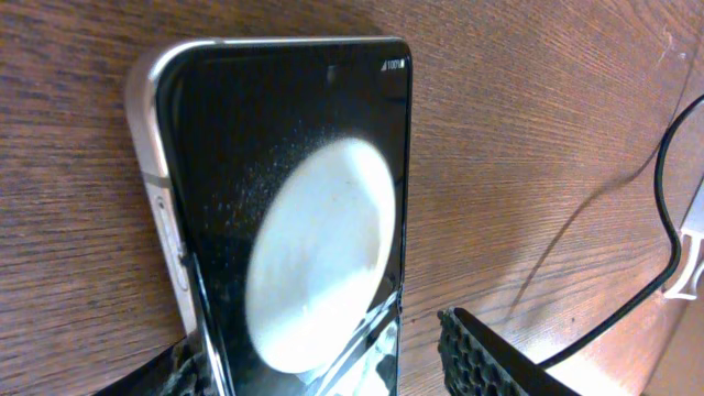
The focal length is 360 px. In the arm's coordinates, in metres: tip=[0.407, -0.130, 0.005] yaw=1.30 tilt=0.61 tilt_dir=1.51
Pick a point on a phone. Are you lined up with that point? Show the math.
Phone: pixel (270, 117)
Spot straight below the gripper: (335, 312)
Gap right in the picture ≈ -0.016 m
Gap up in the picture ≈ 0.056 m
Picture right, in the arm's axes = (cos(yaw), sin(yaw)) = (cos(1.30), sin(1.30)) = (0.267, 0.964)
Picture up, in the arm's axes = (-sin(yaw), cos(yaw)) = (-0.964, 0.267)
Move = gap right × picture right + gap up × picture up = -0.016 × (0.267, 0.964) + 0.056 × (-0.964, 0.267) = (-0.058, 0.000) m
Target = tip + move = (0.407, -0.130) + (-0.058, 0.000) = (0.349, -0.130) m
Distance to move = √((-0.058)² + 0.000²) = 0.058 m
Lined up (within 0.02 m)? 0.058 ≥ 0.02, so no
